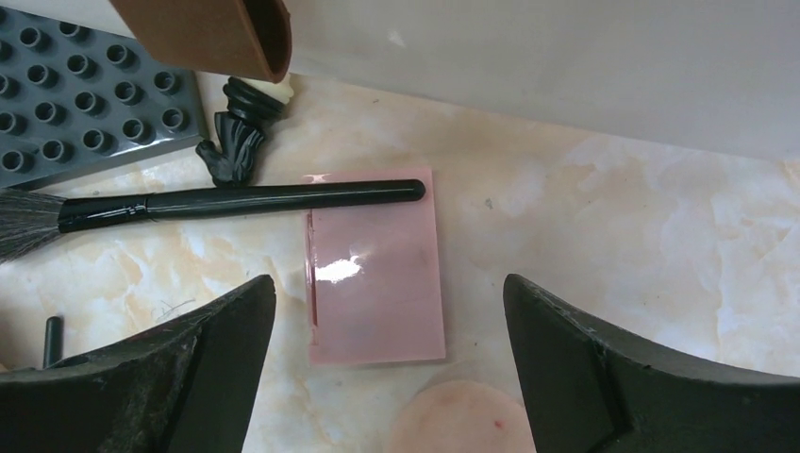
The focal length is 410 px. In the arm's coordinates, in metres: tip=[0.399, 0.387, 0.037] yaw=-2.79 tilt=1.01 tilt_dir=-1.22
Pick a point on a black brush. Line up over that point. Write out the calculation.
Black brush: pixel (40, 216)
Spot straight below the gripper: (389, 285)
Offset right in the picture ≈ -0.139 m
Offset up in the picture ≈ 0.025 m
Picture right, in the arm's axes = (cos(yaw), sin(yaw)) = (cos(-2.79), sin(-2.79)) = (-0.939, -0.344)
Picture up, in the arm's axes = (-sin(yaw), cos(yaw)) = (0.344, -0.939)
Move = offset right × picture right + offset up × picture up = -0.139 × (-0.939, -0.344) + 0.025 × (0.344, -0.939) = (0.139, 0.024) m
Target = tip + move = (0.399, 0.387) + (0.139, 0.024) = (0.538, 0.411) m
Distance to move = √(0.139² + 0.024²) = 0.141 m
Already lined up (within 0.02 m)? 0.141 ≥ 0.02, so no
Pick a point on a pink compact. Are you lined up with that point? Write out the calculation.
Pink compact: pixel (374, 290)
Spot straight below the gripper: (389, 285)
Offset right in the picture ≈ -0.005 m
Offset up in the picture ≈ -0.002 m
Picture right, in the arm's axes = (cos(yaw), sin(yaw)) = (cos(-2.79), sin(-2.79)) = (-0.939, -0.344)
Picture up, in the arm's axes = (-sin(yaw), cos(yaw)) = (0.344, -0.939)
Move = offset right × picture right + offset up × picture up = -0.005 × (-0.939, -0.344) + (-0.002) × (0.344, -0.939) = (0.004, 0.004) m
Target = tip + move = (0.399, 0.387) + (0.004, 0.004) = (0.403, 0.391) m
Distance to move = √(0.004² + 0.004²) = 0.006 m
Lined up (within 0.02 m)? 0.006 < 0.02, so yes
